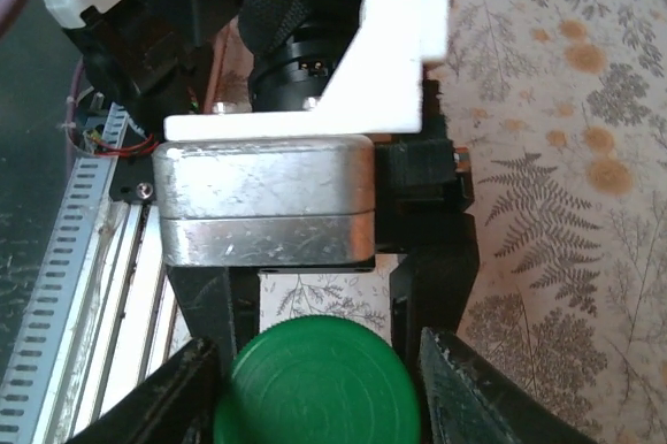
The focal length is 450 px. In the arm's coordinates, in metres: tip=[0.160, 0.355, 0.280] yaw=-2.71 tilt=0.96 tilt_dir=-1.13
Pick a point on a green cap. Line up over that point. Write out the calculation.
Green cap: pixel (316, 395)
Where the gripper would land: (321, 353)
Error right in the picture ≈ -0.001 m
Error up in the picture ≈ -0.009 m
Picture right, in the arm's axes = (cos(yaw), sin(yaw)) = (cos(-2.71), sin(-2.71)) = (-0.908, -0.418)
Picture up, in the arm's axes = (-sin(yaw), cos(yaw)) = (0.418, -0.908)
Move = error right * picture right + error up * picture up = -0.001 * (-0.908, -0.418) + (-0.009) * (0.418, -0.908) = (-0.003, 0.009) m
Target = tip + move = (0.160, 0.355) + (-0.003, 0.009) = (0.157, 0.364) m
Distance to move = sqrt((-0.003)^2 + 0.009^2) = 0.009 m
Lined up to begin with (within 0.02 m)? 0.009 < 0.02, so yes
